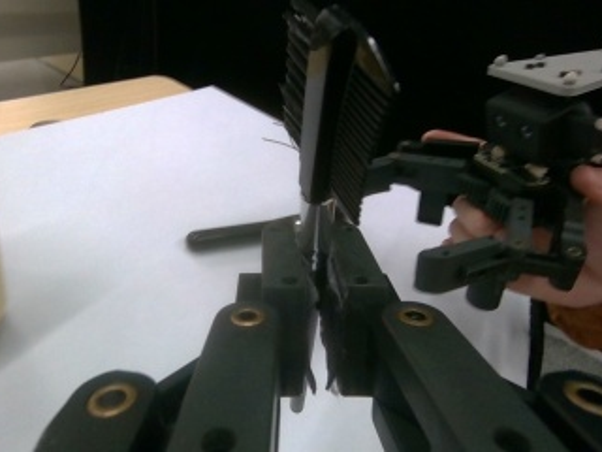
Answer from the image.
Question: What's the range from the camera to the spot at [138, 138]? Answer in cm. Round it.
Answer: 43 cm.

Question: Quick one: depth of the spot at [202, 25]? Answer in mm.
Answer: 1202 mm.

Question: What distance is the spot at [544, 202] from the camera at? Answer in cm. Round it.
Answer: 23 cm.

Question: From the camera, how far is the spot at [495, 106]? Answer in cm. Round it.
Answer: 25 cm.

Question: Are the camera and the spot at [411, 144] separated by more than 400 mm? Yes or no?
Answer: No.

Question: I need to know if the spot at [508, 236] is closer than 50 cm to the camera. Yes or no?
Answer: Yes.

